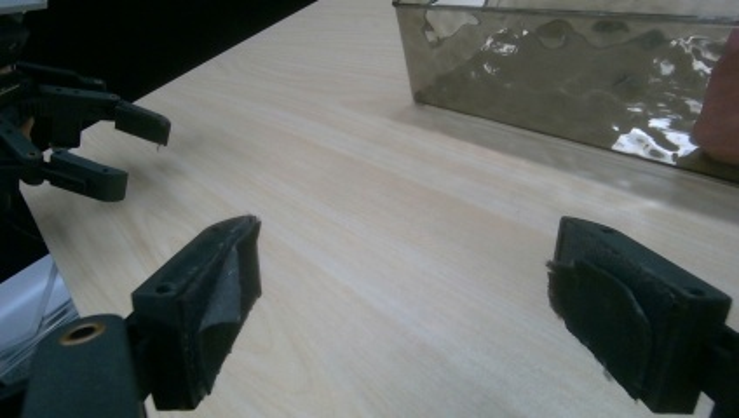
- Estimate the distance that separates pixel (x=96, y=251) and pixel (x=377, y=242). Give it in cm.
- 20.5 cm
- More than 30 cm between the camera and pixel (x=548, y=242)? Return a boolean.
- false
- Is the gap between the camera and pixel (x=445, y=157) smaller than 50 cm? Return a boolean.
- true
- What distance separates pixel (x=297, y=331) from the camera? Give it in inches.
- 7.2 in
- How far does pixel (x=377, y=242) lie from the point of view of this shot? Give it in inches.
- 8.3 in
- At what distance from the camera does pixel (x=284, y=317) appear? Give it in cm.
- 19.1 cm
